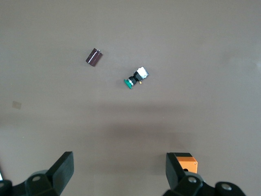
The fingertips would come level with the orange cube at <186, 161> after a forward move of 32.8 centimeters.
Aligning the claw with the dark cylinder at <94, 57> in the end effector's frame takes 10.5 centimeters to the left and 15.1 centimeters up.
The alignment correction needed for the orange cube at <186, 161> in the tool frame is 19.5 centimeters to the right and 18.6 centimeters down.
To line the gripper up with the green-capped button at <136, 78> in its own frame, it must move 8.5 centimeters up.
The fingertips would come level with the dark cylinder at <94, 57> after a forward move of 35.8 centimeters.
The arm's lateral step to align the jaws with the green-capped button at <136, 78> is 2.9 centimeters to the right.
